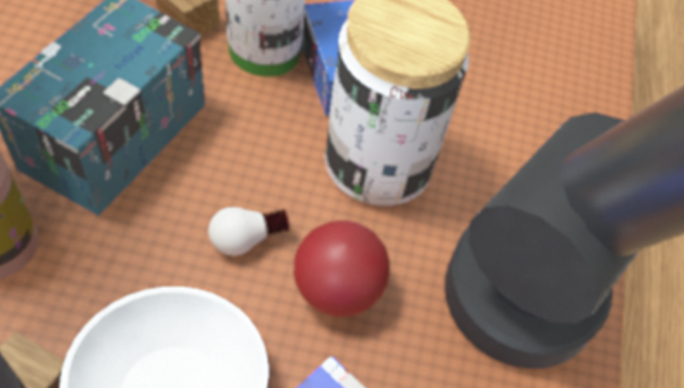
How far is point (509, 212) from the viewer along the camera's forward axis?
42.1cm

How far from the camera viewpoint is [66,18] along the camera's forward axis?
25.68 inches

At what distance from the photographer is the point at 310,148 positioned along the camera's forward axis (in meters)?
0.606

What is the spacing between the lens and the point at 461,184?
602 mm

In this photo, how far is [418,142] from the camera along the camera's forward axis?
0.518 meters

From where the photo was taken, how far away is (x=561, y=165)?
430 mm

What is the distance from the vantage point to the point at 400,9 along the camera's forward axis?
1.613ft

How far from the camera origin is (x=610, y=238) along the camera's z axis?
1.313 ft
